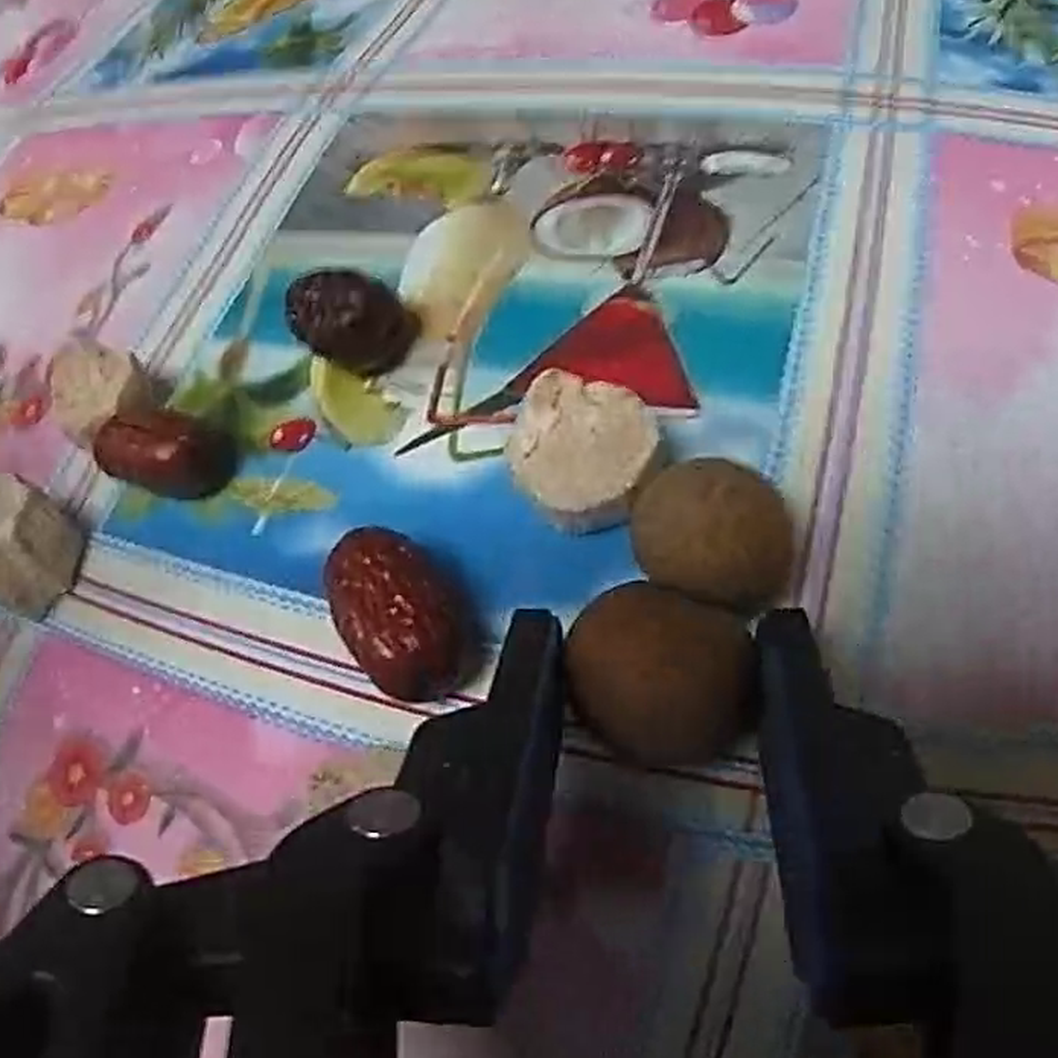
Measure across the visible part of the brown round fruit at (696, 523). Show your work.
Actual size ~ 2.3 cm
Edges: (635, 503), (793, 556)
Apparent size = sqrt((793 - 635)**2 + (556 - 503)**2) = 167 px
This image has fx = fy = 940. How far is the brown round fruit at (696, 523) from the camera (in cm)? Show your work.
Depth = focal length * actual size / apparent size = 940 * 2.3 / 167 = 12.9 cm
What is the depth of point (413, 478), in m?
0.16
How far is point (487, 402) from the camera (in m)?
0.17
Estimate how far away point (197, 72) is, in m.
0.27
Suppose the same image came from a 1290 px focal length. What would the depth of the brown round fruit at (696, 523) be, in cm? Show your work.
Depth = focal length * actual size / apparent size = 1290 * 2.3 / 167 = 17.8 cm
